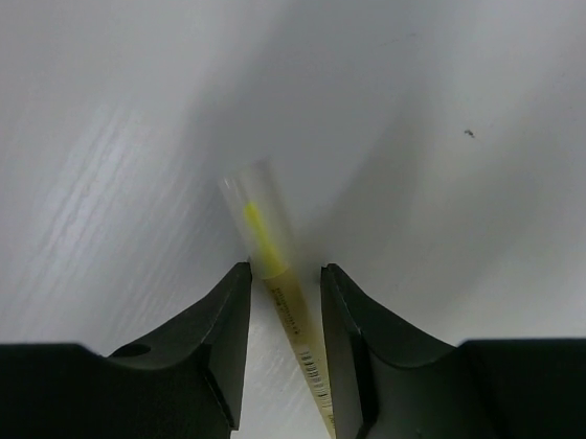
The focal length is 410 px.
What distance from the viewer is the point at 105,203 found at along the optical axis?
0.475ft

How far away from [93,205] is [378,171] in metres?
0.101

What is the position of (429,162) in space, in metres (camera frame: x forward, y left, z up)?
(0.141, -0.047, 0.020)

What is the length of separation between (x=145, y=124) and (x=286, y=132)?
1.88 inches

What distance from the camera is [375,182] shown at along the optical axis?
0.142m

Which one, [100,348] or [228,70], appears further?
[100,348]

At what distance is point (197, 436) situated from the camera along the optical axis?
0.224 ft

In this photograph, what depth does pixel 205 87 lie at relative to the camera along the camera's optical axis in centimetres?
13.6

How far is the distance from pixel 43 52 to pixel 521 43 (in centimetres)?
15.7

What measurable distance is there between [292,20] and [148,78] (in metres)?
0.051

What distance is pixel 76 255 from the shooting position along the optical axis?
0.149 meters

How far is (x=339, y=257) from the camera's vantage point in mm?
148

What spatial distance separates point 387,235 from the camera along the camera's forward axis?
146mm

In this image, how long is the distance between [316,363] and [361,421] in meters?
0.083

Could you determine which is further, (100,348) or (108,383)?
(100,348)

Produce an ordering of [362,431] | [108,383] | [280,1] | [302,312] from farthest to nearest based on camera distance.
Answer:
[302,312]
[280,1]
[362,431]
[108,383]

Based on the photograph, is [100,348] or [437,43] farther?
[100,348]

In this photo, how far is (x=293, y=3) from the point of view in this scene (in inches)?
5.13

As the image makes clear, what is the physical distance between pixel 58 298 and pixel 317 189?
10.5cm

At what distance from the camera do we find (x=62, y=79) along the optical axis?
13.6 cm

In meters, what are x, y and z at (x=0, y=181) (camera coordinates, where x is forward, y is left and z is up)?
(0.143, 0.103, 0.013)

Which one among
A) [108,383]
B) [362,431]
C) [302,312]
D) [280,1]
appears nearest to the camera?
[108,383]

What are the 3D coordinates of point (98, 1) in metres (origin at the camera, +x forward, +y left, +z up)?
(0.131, 0.063, 0.070)
